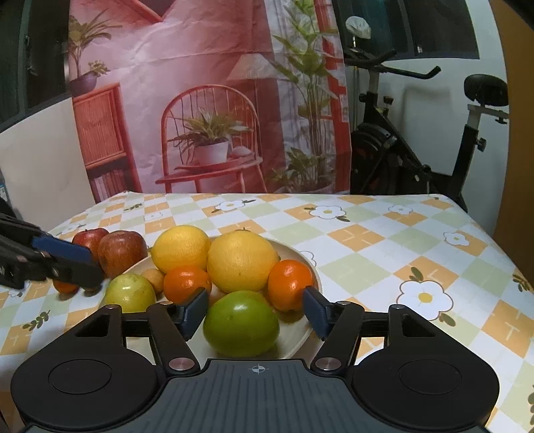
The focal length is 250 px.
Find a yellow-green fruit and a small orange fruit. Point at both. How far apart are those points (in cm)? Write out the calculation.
Yellow-green fruit: at (242, 259), depth ≈ 19.1 cm
Small orange fruit: at (290, 277), depth ≈ 18.2 cm
Offset in the image plane ≈ 3.8 cm
Depth offset = 19.1 - 18.2 = 0.9 cm
Straight-line distance = sqrt(offset in the image plane^2 + depth offset^2) = sqrt(3.8^2 + 0.9^2) = 3.9 cm
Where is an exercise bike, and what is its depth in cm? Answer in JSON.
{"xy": [386, 167], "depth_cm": 110.4}
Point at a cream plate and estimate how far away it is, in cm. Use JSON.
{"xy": [295, 328], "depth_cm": 16.9}
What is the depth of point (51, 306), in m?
0.226
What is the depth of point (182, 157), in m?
0.939
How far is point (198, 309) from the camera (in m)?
0.117
